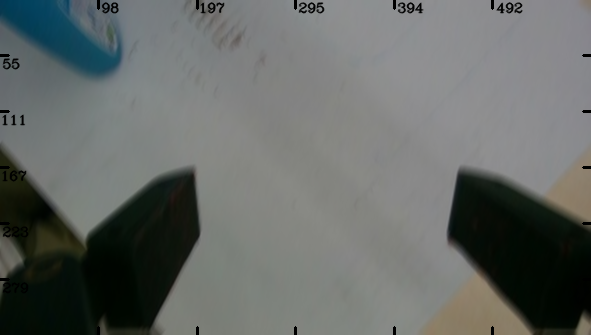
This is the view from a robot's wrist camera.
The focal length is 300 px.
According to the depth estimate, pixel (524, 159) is 266 mm from the camera.
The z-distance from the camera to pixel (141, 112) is 287 mm.
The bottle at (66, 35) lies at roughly 237 mm from the camera.
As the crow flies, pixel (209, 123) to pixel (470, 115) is 240 mm.
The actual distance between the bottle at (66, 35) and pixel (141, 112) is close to 80 mm.
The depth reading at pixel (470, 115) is 275 mm.
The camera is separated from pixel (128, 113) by 287 mm.
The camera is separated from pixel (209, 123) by 283 mm.
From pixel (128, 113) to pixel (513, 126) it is 356 mm.
